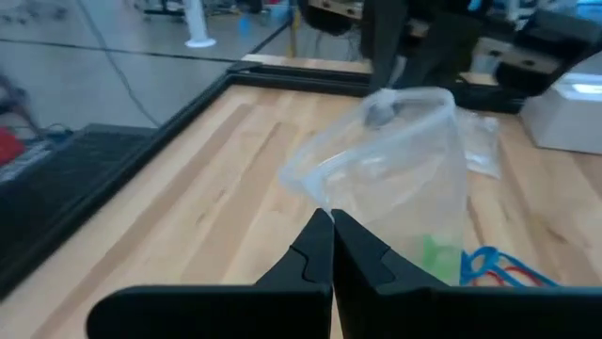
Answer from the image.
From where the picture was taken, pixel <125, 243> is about 12.6 inches away.
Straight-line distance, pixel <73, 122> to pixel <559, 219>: 102.4 inches.
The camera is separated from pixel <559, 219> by 13.5 inches.
